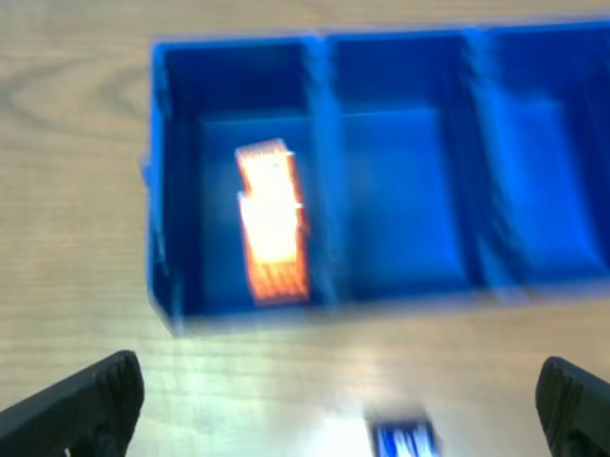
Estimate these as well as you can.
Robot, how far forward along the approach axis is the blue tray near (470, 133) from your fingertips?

199 mm

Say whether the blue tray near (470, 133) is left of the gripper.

nope

